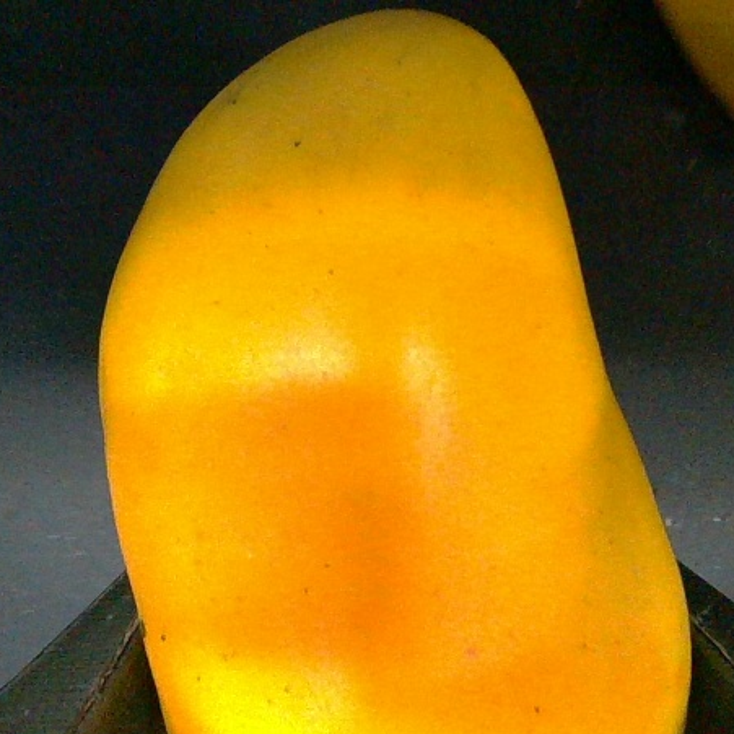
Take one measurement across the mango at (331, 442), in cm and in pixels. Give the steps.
Real span ~ 5.4 cm
Edges: (113, 497), (606, 375)
Span in pixels = sqrt((606 - 113)**2 + (497 - 375)**2) = 508 px
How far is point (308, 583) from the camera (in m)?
0.061
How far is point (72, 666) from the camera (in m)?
0.067
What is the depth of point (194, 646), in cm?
6.4
